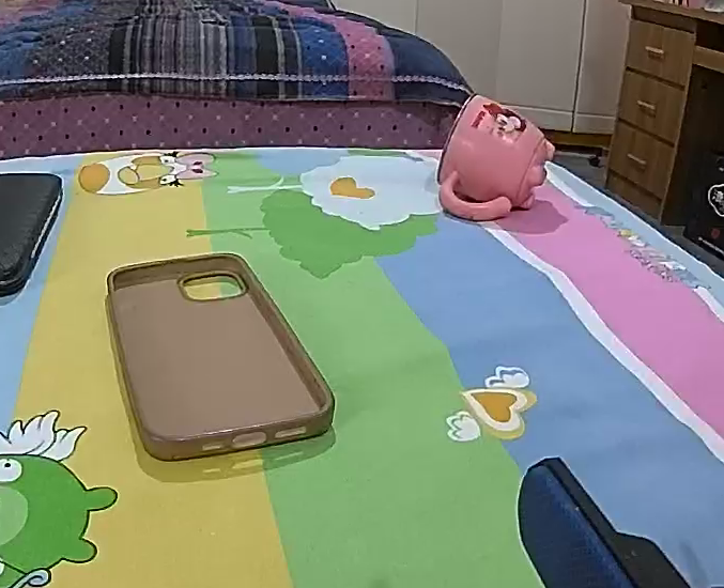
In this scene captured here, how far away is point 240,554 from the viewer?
0.20 m

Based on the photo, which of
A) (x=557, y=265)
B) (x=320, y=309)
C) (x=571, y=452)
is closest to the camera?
(x=571, y=452)

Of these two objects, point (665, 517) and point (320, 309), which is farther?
point (320, 309)

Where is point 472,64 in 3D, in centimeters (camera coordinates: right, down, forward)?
(48.6, -95.2, 264.8)

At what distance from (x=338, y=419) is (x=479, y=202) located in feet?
0.86

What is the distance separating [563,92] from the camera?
2793mm

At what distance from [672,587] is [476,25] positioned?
2.78 meters

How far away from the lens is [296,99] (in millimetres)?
1159

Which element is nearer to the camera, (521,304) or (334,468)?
(334,468)

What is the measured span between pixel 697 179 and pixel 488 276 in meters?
1.97

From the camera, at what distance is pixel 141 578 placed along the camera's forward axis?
179 millimetres

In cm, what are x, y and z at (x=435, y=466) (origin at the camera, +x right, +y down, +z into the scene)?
(2.9, 6.4, 24.2)

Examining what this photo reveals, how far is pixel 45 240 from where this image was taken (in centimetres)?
37.1

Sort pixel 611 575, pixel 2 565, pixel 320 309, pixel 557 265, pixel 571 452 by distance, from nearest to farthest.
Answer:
pixel 611 575, pixel 2 565, pixel 571 452, pixel 320 309, pixel 557 265

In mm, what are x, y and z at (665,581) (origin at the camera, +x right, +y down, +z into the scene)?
(44, 39, 79)

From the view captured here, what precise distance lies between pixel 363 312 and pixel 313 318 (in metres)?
0.03

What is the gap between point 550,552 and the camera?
10.5cm

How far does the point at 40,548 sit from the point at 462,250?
0.31 metres

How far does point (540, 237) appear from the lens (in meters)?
0.45

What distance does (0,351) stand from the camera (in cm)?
27.1

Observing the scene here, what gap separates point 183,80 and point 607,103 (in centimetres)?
235.4

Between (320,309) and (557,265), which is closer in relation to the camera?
(320,309)

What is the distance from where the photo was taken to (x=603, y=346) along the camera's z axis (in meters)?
0.33
